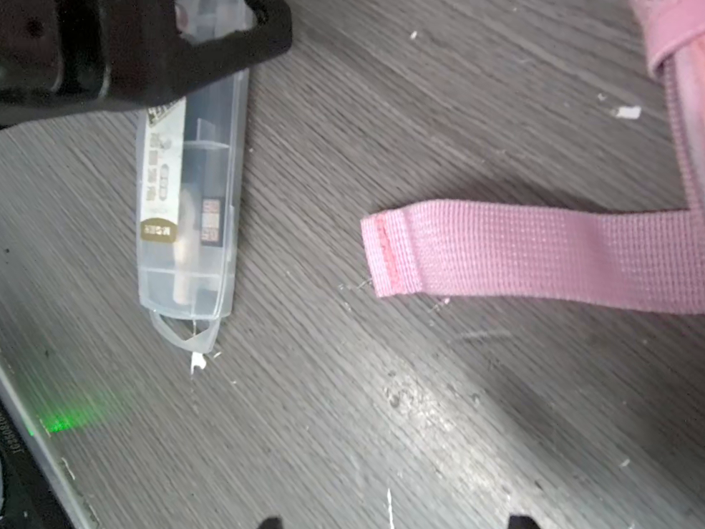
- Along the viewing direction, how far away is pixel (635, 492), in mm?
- 122mm.
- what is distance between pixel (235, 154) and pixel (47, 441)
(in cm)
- 17.8cm.
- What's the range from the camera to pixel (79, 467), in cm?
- 24.8cm.
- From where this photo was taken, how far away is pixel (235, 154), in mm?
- 190mm.
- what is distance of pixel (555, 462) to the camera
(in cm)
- 13.3cm.
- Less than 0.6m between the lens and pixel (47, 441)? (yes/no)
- Yes.
